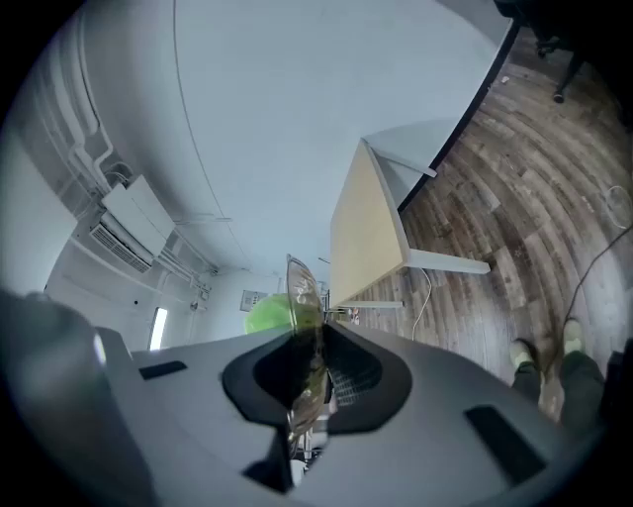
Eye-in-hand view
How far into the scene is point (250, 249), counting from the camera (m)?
2.507 m.
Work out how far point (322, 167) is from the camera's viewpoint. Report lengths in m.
Maybe 1.157 m.
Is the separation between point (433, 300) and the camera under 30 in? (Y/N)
N
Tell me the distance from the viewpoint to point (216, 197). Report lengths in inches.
About 56.9 in.
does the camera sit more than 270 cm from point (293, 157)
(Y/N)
N
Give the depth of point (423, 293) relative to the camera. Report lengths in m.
Roughly 1.073 m.
